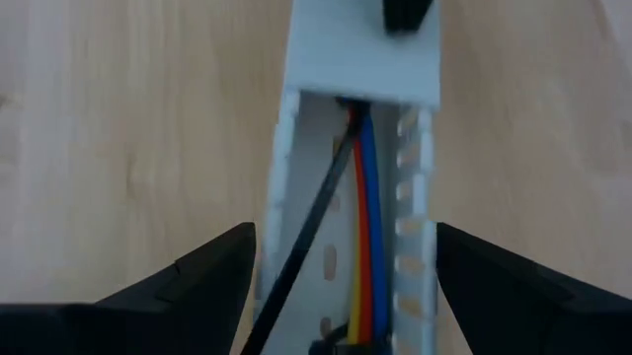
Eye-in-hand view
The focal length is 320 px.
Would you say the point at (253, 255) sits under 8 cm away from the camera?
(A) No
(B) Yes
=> (A) No
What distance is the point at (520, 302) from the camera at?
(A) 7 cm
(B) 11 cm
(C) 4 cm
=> (A) 7 cm
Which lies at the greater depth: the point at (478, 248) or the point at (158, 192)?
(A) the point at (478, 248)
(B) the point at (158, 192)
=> (B) the point at (158, 192)
